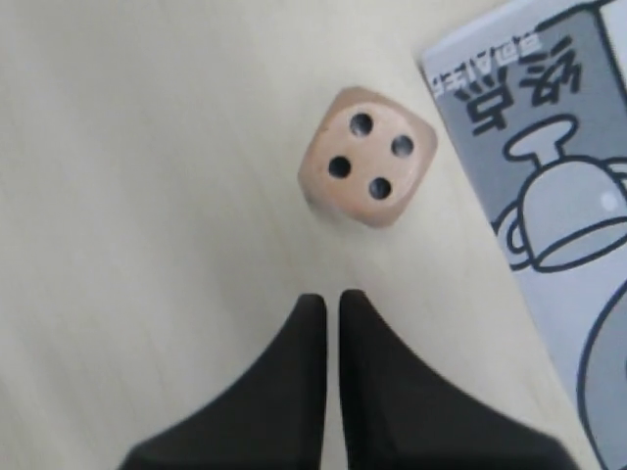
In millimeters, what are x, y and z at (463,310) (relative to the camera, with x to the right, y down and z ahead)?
(47, 30, 150)

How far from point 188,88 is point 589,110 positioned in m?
0.118

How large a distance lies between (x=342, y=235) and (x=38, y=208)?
0.323 ft

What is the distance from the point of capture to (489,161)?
14.4 centimetres

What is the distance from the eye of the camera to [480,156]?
0.474ft

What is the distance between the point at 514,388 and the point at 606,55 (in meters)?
0.102

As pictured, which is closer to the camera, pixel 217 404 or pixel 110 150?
pixel 217 404

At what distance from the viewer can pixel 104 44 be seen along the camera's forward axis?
0.149 m

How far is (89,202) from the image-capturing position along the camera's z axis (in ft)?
0.512

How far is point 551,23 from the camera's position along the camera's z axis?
0.452ft

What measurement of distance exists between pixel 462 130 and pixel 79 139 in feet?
0.389

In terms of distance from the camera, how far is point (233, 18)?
5.69 inches

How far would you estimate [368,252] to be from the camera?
151 millimetres

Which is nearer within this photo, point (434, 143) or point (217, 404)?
point (217, 404)

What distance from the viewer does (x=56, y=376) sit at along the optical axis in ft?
0.539

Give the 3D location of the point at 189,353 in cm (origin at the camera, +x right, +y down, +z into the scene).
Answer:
(-4.0, 4.6, 16.0)

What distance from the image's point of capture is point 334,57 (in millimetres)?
144

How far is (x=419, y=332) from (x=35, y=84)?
0.143m

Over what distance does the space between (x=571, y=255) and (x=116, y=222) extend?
142mm

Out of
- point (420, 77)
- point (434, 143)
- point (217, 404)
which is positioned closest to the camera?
point (217, 404)

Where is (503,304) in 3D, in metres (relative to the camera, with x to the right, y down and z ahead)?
(0.059, 0.027, 0.149)

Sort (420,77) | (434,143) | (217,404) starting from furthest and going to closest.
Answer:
1. (420,77)
2. (434,143)
3. (217,404)
